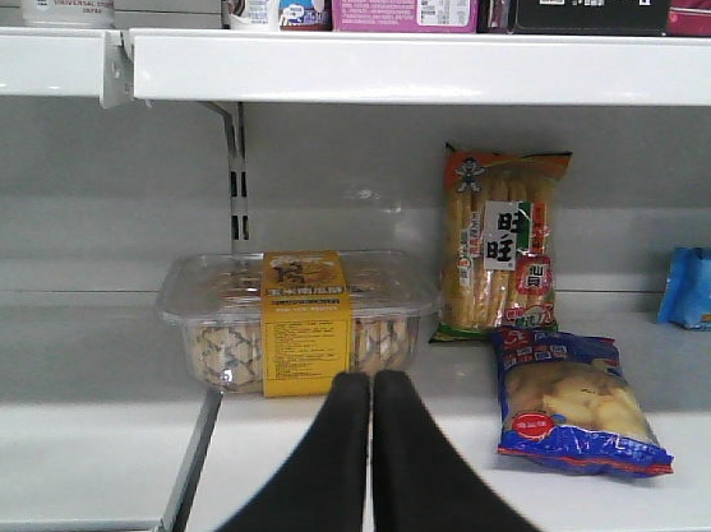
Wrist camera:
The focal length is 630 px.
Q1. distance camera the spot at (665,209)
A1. 72.0 centimeters

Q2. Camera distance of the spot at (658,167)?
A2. 70.2 centimeters

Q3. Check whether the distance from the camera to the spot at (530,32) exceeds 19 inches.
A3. No

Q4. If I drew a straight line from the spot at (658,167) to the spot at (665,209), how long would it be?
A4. 5.2 centimeters

